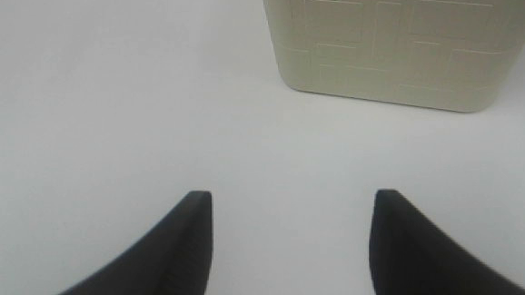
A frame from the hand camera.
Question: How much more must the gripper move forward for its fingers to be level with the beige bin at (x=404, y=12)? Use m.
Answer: 0.252 meters

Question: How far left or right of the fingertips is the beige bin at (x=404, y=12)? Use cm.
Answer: right: 9.3 centimeters

